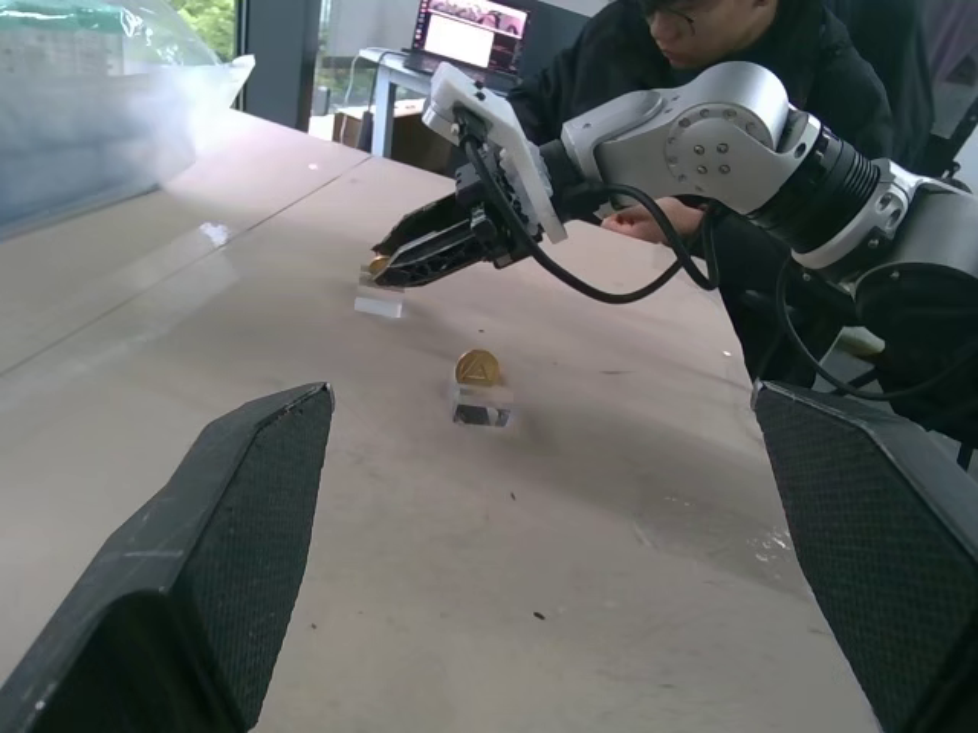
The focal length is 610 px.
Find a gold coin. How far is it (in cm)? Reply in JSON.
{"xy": [477, 370], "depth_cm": 32.3}
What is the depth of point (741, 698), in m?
0.218
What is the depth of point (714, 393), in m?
0.412
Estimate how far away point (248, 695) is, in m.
0.068
